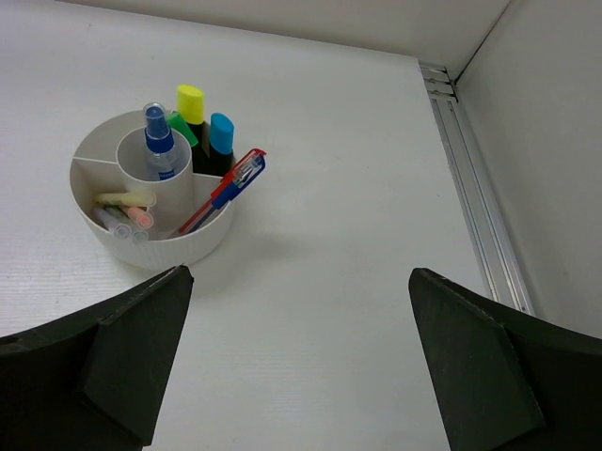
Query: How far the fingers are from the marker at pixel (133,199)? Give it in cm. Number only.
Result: 21.8
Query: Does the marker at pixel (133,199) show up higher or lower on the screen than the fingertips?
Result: higher
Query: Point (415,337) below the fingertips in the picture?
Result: yes
